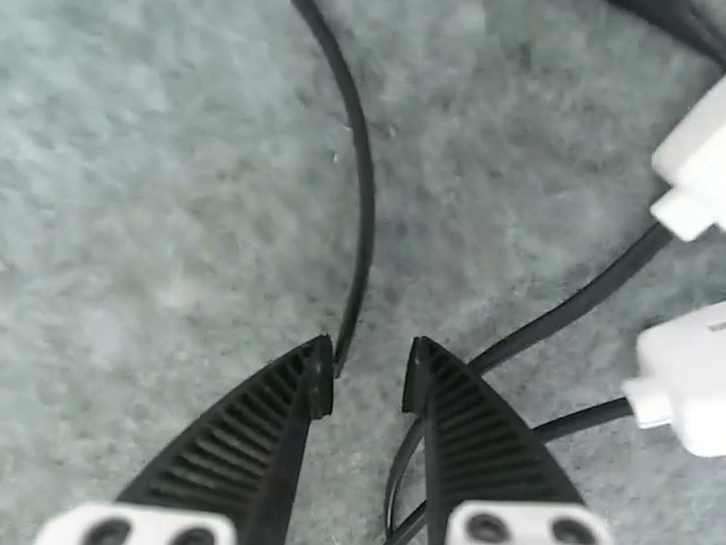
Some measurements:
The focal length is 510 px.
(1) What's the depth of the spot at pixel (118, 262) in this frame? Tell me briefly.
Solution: Depth: 12.3 cm.
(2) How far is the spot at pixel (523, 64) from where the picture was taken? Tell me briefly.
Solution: It's roughly 11.4 cm from the lens.
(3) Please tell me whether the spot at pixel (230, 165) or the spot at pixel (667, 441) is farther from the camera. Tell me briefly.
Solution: That's the spot at pixel (667, 441).
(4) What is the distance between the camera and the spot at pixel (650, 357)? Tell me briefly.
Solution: Close to 12.6 cm.
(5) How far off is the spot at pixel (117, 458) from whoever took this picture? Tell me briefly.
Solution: 13.8 cm.
